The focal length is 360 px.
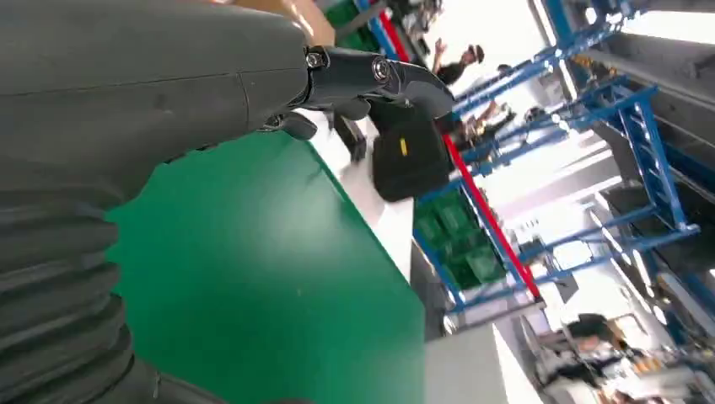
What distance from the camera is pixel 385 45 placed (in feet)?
6.890

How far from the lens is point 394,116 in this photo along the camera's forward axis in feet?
5.807

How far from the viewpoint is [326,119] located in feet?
2.681
